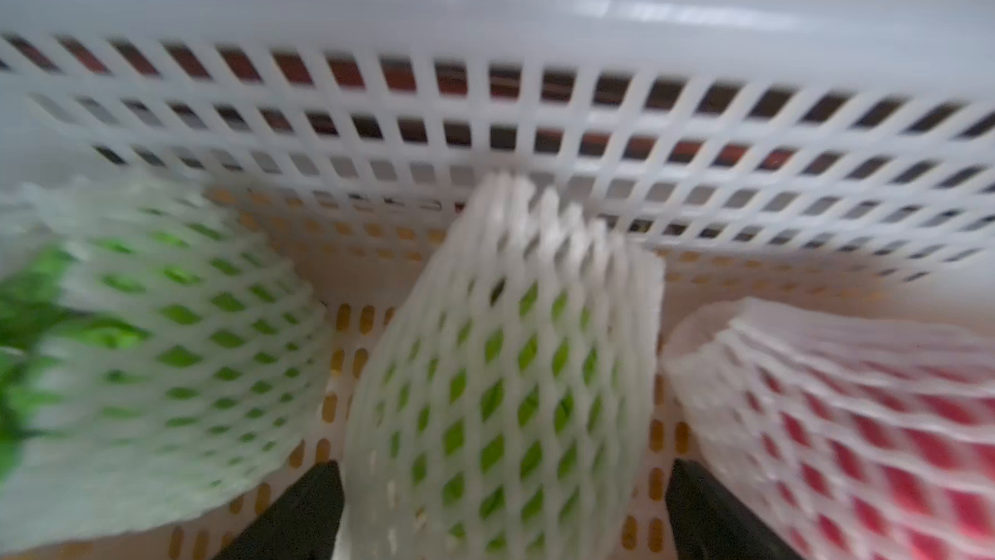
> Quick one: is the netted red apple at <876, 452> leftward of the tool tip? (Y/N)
N
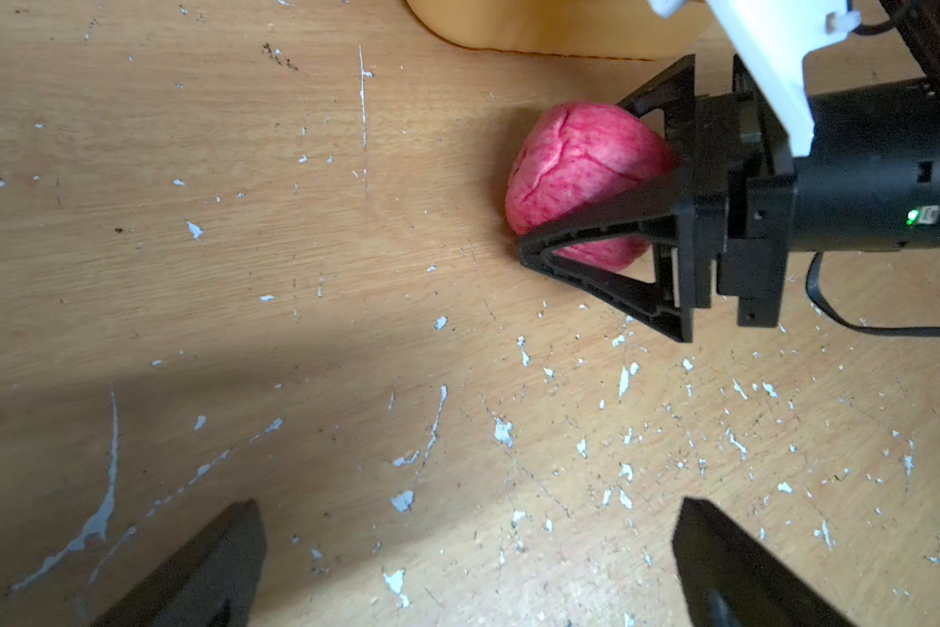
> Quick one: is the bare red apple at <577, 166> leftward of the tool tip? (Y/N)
N
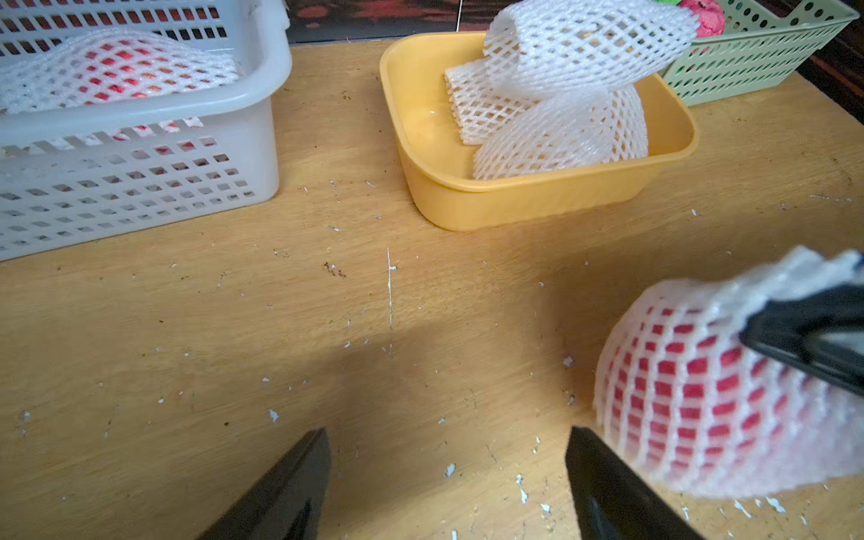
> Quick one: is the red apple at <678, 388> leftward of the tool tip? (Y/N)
N
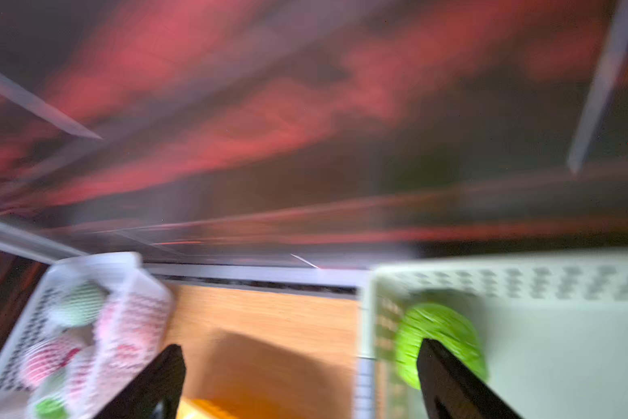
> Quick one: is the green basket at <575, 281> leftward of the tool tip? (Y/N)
N
